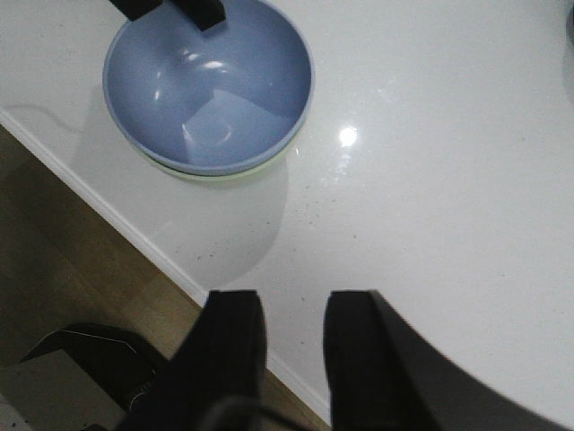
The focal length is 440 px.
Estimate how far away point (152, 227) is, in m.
0.329
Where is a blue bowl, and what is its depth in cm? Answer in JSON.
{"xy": [210, 102], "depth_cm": 35.4}
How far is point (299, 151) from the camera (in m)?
0.360
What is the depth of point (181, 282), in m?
0.315
